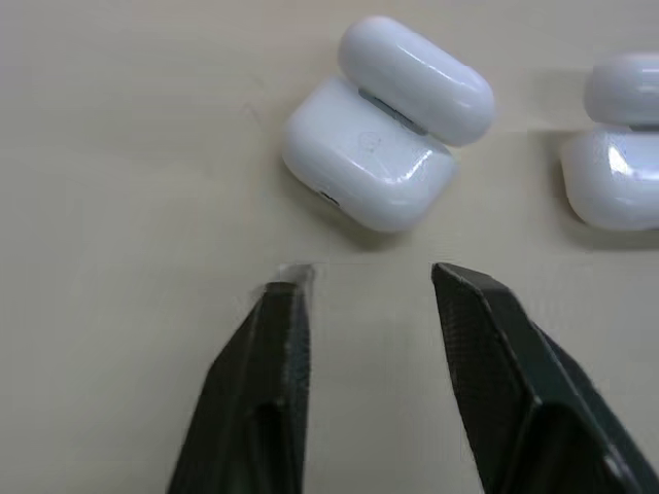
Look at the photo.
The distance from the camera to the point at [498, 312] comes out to 69 millimetres.
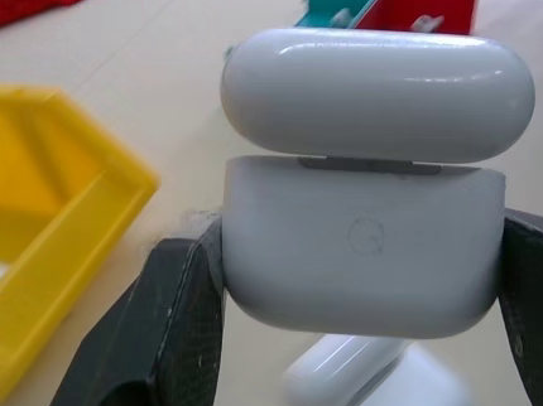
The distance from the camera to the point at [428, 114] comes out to 77 millimetres.
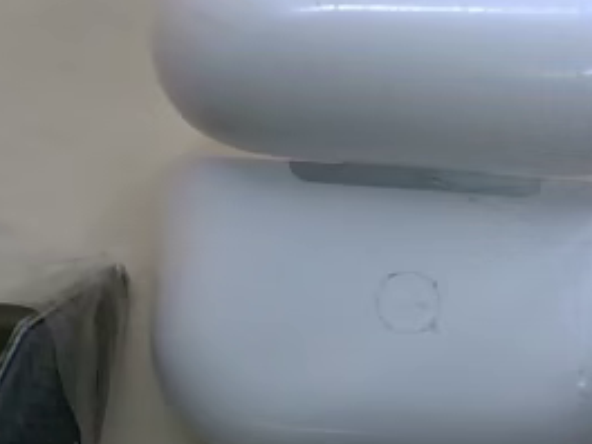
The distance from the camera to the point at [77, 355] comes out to 81 millimetres.
